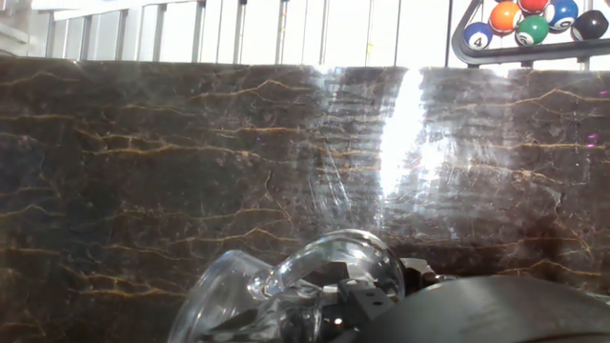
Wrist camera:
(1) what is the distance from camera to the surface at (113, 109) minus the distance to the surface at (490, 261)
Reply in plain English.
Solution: The surface at (113, 109) sits 3.4 inches further back.
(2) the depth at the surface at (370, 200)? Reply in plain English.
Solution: The depth is 15.7 inches.
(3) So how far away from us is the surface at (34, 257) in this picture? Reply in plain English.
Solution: That's 18.5 inches.
